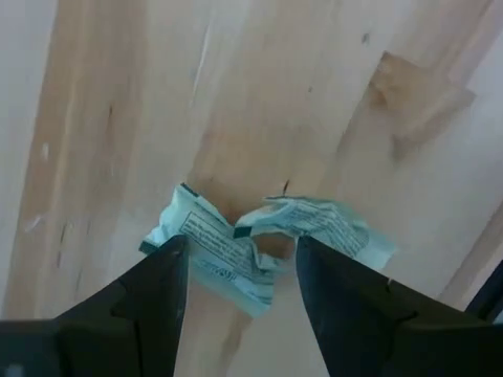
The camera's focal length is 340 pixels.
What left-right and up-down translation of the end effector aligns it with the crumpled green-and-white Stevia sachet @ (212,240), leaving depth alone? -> 0.010 m to the left / 0.004 m up
